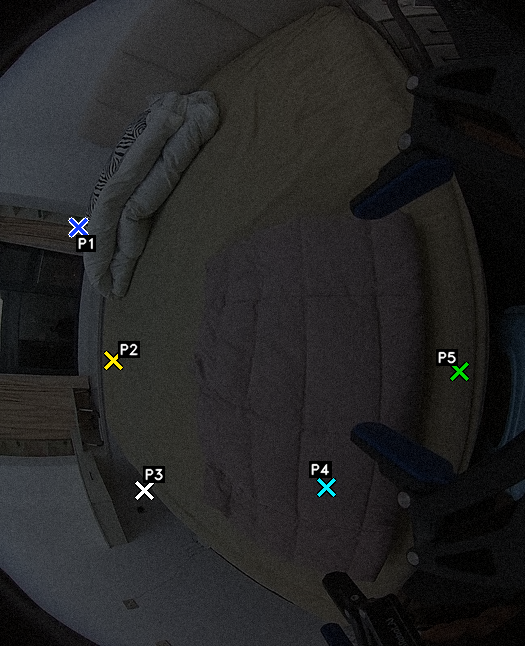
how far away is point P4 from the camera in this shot 8.9 inches.
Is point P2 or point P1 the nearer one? Point P2.
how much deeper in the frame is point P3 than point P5 65.5 inches.
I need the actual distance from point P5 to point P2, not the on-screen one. 56.9 inches.
